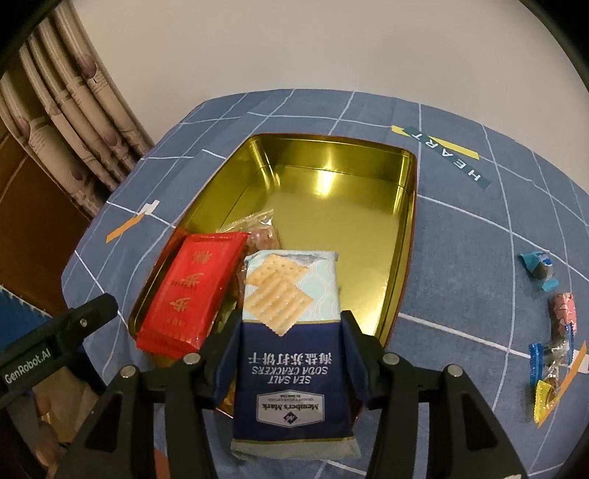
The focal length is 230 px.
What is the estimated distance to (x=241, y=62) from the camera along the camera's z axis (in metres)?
0.36

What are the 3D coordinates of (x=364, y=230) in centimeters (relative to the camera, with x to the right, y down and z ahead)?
(6.7, -2.2, 19.5)

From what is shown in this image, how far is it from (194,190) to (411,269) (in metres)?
0.27

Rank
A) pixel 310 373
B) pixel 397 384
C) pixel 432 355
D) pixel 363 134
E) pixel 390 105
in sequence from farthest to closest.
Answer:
1. pixel 390 105
2. pixel 363 134
3. pixel 432 355
4. pixel 310 373
5. pixel 397 384

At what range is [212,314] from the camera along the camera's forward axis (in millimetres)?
134

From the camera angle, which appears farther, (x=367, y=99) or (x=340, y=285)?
(x=367, y=99)

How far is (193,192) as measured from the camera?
0.888 feet

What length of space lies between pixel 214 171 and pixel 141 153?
813 millimetres

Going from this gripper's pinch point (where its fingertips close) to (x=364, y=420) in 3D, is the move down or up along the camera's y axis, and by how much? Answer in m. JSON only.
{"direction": "down", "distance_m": 0.081}

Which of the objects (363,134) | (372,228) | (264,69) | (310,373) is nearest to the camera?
(310,373)

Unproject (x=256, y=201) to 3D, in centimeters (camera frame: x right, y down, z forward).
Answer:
(-3.7, -5.7, 23.8)

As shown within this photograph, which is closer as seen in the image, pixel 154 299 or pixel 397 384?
pixel 397 384

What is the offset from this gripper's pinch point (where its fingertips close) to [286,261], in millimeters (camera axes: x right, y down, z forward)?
(-3, -33, 1)

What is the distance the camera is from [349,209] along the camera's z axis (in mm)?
209

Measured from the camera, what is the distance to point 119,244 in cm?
27.2

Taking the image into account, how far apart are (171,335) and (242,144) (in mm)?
195

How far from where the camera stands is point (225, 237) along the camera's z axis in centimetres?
17.0

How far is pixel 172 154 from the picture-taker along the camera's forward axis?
360 millimetres

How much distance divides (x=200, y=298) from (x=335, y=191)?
0.16m

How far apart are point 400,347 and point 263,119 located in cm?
38.2

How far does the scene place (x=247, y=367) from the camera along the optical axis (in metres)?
0.09

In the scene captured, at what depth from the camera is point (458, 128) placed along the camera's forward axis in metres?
0.25

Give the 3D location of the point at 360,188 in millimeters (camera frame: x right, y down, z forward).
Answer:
(71, -67, 218)

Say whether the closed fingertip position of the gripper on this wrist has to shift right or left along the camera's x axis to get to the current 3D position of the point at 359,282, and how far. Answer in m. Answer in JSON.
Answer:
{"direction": "right", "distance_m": 0.053}

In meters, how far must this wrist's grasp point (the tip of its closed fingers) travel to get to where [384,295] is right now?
0.08

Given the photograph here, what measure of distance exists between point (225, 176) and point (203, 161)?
0.385 ft

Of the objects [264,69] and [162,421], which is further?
[264,69]
